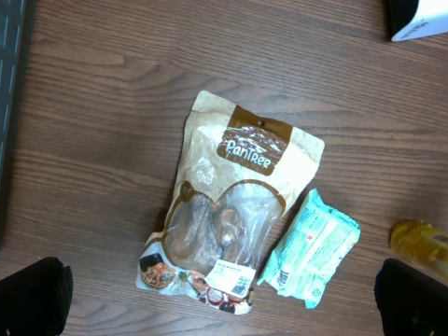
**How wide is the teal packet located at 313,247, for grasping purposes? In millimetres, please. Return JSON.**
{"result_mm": 73}

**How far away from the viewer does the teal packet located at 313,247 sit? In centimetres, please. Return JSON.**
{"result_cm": 34.1}

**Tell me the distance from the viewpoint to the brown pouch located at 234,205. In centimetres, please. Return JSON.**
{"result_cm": 33.6}

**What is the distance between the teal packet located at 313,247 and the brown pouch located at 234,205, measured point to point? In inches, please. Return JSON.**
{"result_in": 4.0}

